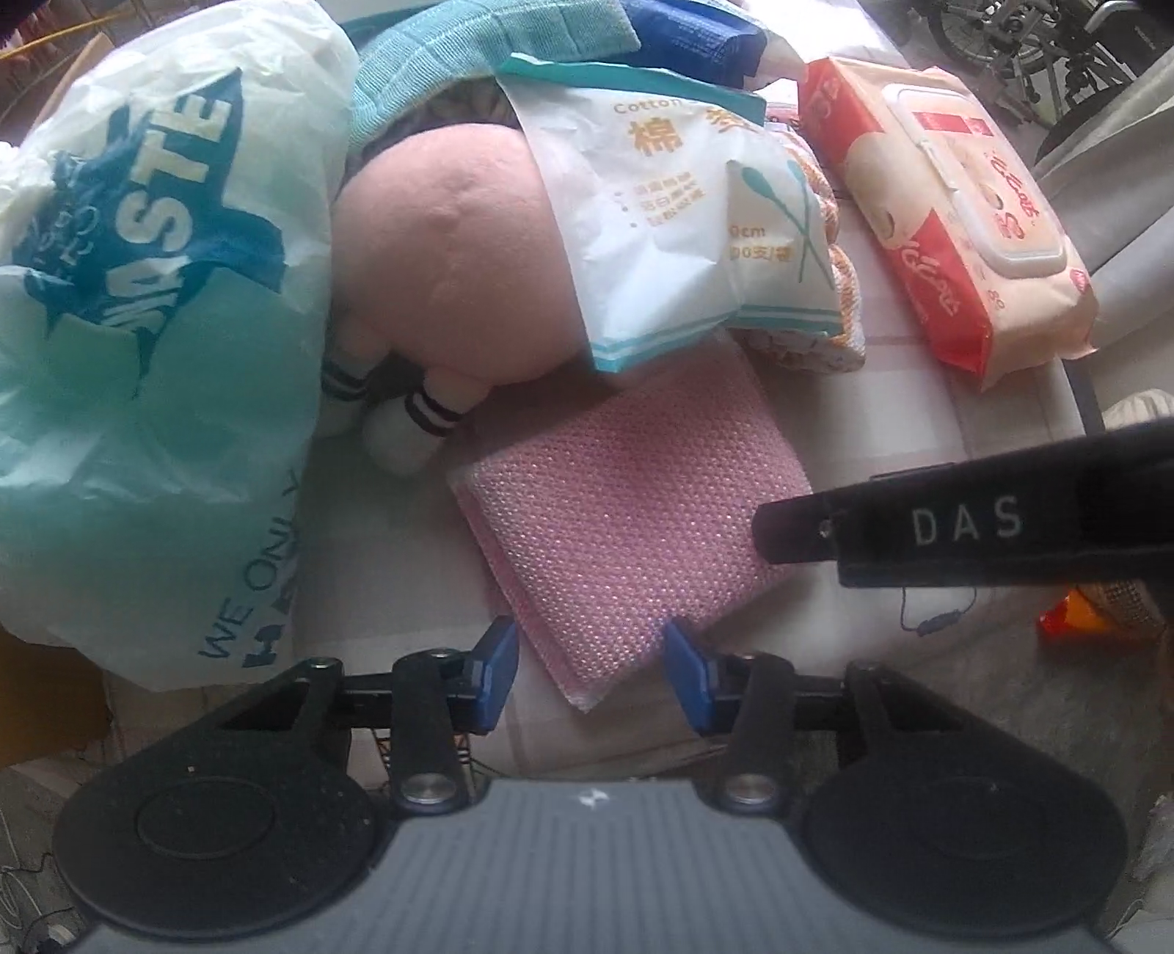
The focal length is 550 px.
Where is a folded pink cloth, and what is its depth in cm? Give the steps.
Location: (624, 514)
Endpoints: (508, 599), (790, 447)
Size in the image = √((790 − 508)² + (599 − 447)²) = 320 px
Physical size ≈ 11.3 cm
Distance from the camera = focal length × physical size / size in the image = 550 × 11.3 / 320 = 19.4 cm
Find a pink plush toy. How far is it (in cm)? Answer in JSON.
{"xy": [447, 271], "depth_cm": 14.5}
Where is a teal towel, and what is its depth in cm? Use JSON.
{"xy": [469, 58], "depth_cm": 14.4}
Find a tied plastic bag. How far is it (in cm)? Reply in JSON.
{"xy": [147, 330], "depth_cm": 8.6}
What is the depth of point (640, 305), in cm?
14.1
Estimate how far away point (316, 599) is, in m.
0.188
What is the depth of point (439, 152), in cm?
14.1
